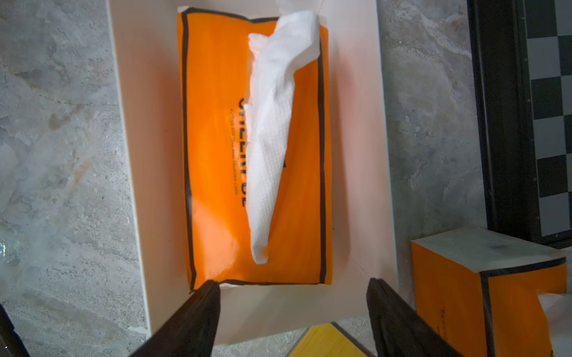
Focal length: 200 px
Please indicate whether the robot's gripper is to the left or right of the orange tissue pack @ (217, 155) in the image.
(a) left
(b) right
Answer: (b) right
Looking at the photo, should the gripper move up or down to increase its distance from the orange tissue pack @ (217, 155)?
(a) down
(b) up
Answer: (a) down
